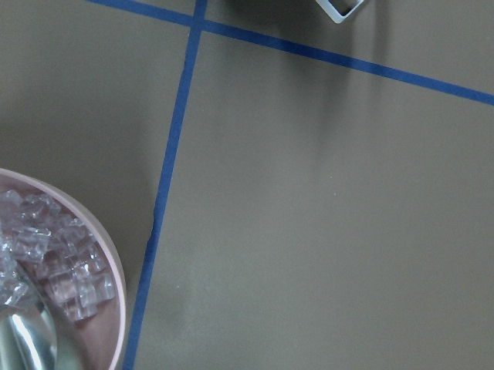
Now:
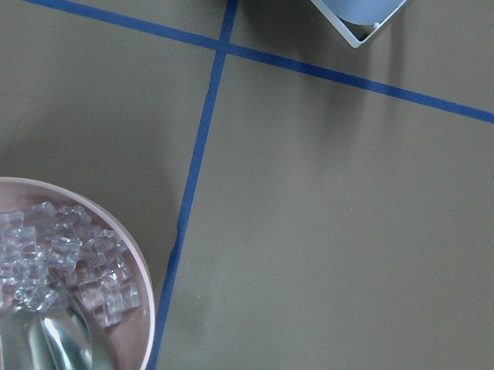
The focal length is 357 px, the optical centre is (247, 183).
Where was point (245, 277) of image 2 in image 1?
[226, 265]
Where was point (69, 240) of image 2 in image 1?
[36, 230]
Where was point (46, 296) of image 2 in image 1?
[15, 289]
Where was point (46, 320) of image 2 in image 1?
[14, 316]
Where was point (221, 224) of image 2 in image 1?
[199, 211]
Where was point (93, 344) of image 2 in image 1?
[59, 340]
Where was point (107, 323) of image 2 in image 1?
[80, 316]
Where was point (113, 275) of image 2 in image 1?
[86, 266]
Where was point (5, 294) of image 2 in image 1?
out of view
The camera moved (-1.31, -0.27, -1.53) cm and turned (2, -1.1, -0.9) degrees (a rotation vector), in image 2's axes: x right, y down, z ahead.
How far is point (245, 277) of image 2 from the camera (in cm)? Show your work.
Same point in image 1: (226, 265)
Lens distortion: small
Without the rotation = (226, 265) rotated by (-2, 1.1, 0.9) degrees = (231, 278)
Parallax in x = 231 - 245 = -14 px
Pixels from centre = 231 - 247 = -16 px
Depth = (focal length · move right - pixels from centre · move ahead) / parallax = (357 · (-1.31) - (-16) · (-1.53)) / (-14) = (-467.67 - 24.48) / (-14) = -492.15 / (-14) = 35.2 cm
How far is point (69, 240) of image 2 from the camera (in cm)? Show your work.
Same point in image 1: (36, 230)
Lens distortion: small
Without the rotation = (36, 230) rotated by (-2, 1.1, 0.9) degrees = (43, 239)
Parallax in x = 43 - 69 = -26 px
Pixels from centre = 43 - 247 = -204 px
Depth = (focal length · move right - pixels from centre · move ahead) / parallax = (357 · (-1.31) - (-204) · (-1.53)) / (-26) = (-467.67 - 312.12) / (-26) = -779.79 / (-26) = 30.0 cm
